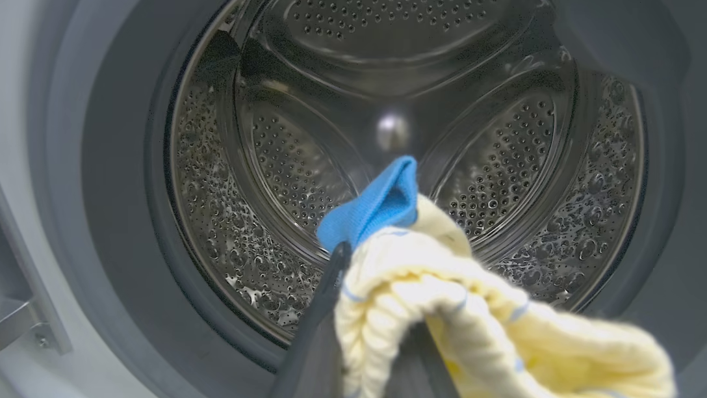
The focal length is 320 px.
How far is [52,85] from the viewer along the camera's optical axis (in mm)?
125

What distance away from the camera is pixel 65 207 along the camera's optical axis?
15.4 cm

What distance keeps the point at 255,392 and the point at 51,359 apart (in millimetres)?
138

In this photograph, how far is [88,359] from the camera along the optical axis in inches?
8.04

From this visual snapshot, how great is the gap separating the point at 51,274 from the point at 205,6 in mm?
179

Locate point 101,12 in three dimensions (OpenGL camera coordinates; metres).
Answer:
(-0.098, 0.073, -0.123)

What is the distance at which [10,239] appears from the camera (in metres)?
0.164

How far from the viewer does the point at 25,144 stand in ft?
0.450

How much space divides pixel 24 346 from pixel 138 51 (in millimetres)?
205

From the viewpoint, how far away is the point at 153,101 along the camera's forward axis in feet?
0.662

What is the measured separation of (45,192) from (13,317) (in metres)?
0.108

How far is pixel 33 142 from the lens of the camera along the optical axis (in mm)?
136

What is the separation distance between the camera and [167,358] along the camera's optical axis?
7.68 inches

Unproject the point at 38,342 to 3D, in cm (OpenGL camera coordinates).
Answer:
(-20.4, -9.3, -20.1)

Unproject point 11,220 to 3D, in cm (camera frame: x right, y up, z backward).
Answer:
(-17.4, -1.1, -15.9)

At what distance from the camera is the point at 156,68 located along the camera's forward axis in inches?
7.30
